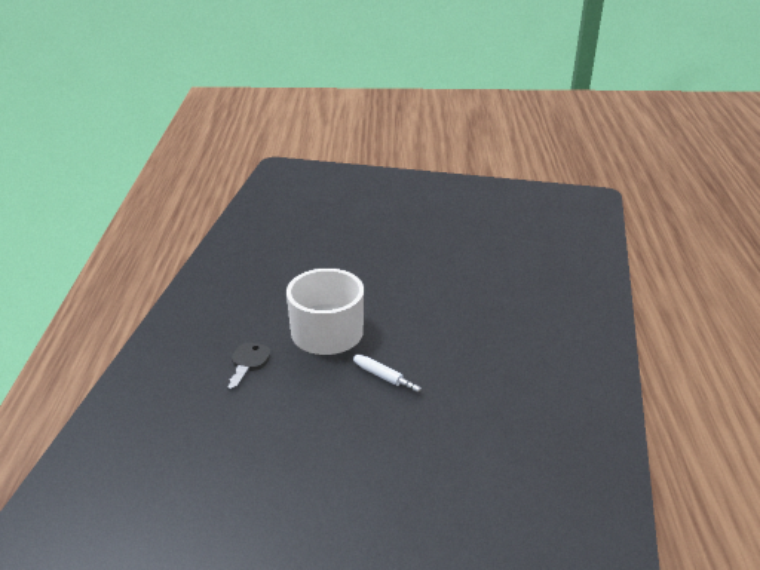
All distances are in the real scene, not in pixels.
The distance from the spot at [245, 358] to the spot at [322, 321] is 5.1 cm.
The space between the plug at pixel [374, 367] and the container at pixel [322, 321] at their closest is 1.2 cm.
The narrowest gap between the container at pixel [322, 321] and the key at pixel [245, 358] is 1.7 cm.
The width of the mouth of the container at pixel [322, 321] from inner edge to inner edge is 4.0 cm.
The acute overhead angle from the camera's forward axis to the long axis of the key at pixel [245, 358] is 17°.
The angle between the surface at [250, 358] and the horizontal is 1°.
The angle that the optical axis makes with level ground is 35°.
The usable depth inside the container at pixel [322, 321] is 2.5 cm.
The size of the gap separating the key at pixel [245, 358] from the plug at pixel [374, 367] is 4.9 cm.
